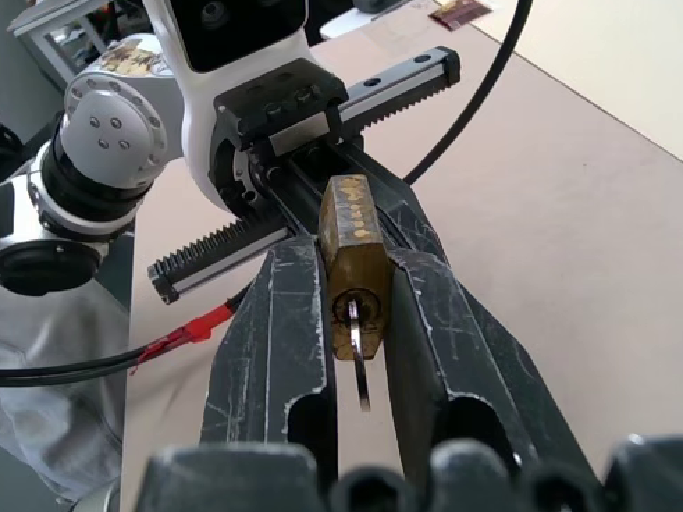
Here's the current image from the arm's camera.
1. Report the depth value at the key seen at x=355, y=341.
From the viewpoint of this photo, the key seen at x=355, y=341 is 3.6in away.
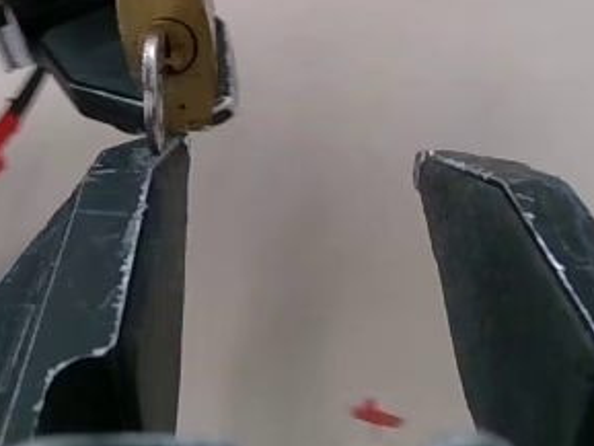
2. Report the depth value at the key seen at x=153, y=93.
From the viewpoint of this photo, the key seen at x=153, y=93 is 4.2in away.
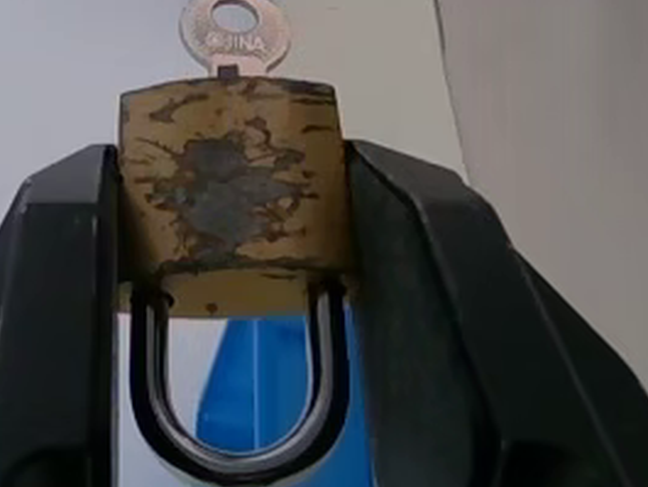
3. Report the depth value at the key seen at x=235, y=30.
From the viewpoint of this photo, the key seen at x=235, y=30 is 4.3in away.
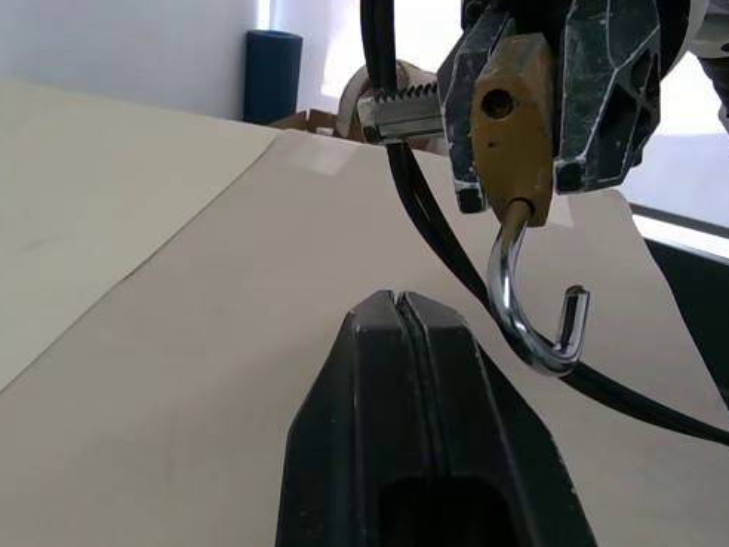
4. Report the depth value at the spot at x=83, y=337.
From the viewpoint of this photo, the spot at x=83, y=337 is 12.8in away.
